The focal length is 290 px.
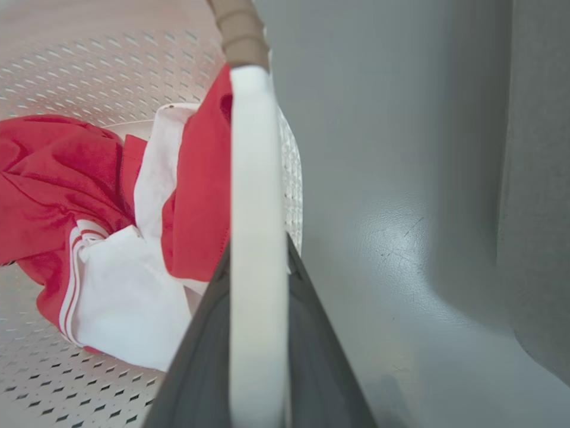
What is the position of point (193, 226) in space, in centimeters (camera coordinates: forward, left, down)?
(12.5, 4.1, 0.6)

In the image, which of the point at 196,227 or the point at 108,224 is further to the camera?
the point at 108,224

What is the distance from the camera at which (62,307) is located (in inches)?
6.21

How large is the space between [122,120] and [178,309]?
0.520ft

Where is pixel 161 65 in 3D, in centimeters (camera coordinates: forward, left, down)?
(17.8, 8.0, -9.7)

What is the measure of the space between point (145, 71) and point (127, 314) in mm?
156

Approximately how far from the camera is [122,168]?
18.3 cm

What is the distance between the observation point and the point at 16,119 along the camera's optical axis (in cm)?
16.6

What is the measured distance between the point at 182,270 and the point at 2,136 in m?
0.156

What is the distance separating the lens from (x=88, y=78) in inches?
7.03

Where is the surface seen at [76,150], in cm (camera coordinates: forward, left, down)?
(16.9, 13.3, -4.1)

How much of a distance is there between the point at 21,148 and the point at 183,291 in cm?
13.9

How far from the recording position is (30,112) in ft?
0.606

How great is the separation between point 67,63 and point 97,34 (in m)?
0.033

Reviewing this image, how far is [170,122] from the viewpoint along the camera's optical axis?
0.537ft

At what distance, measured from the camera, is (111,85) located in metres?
0.188

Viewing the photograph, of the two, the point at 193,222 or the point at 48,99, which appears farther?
the point at 48,99

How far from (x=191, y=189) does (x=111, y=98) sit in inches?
5.25

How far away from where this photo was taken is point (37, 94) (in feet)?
0.584

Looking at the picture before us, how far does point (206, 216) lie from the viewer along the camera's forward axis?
125 millimetres
